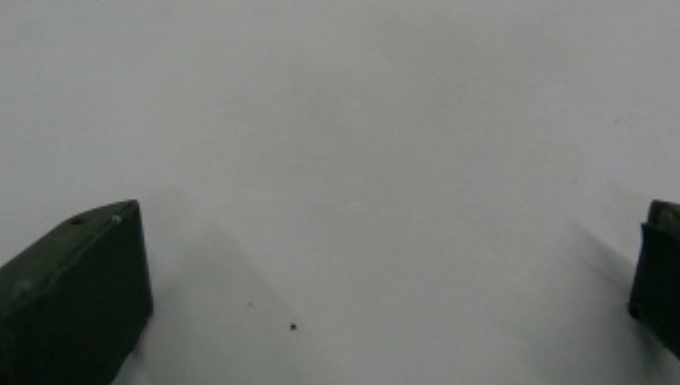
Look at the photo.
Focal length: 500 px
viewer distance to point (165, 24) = 5 in
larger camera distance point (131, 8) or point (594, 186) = Point (131, 8)
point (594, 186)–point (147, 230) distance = 4 in
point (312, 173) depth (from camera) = 4 in
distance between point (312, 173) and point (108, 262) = 2 in
